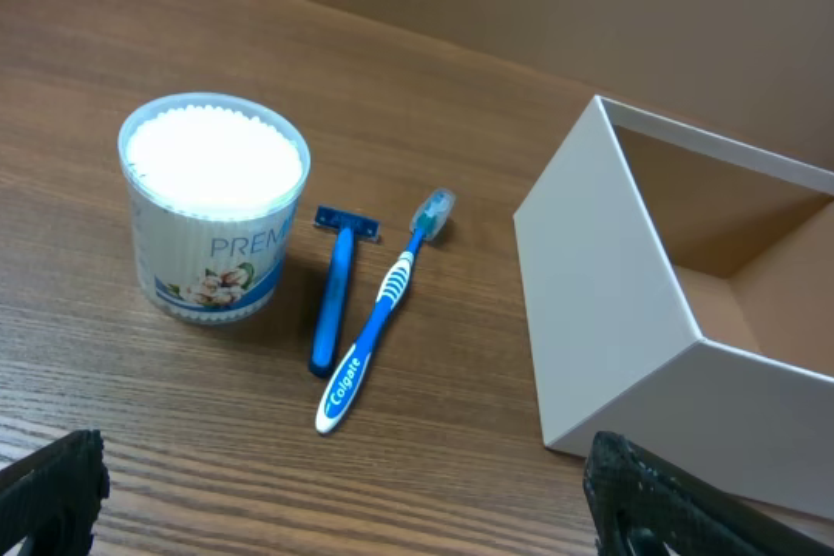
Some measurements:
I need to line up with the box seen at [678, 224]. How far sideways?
right by 23.6 centimetres
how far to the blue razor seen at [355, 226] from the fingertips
about 22.9 centimetres
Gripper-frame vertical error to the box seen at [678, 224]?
down by 4.9 centimetres
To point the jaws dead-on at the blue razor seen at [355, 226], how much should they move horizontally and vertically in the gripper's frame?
right by 0.4 centimetres and down by 3.6 centimetres
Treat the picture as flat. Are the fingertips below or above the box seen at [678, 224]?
below
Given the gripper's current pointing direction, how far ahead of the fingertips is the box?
about 26.7 centimetres
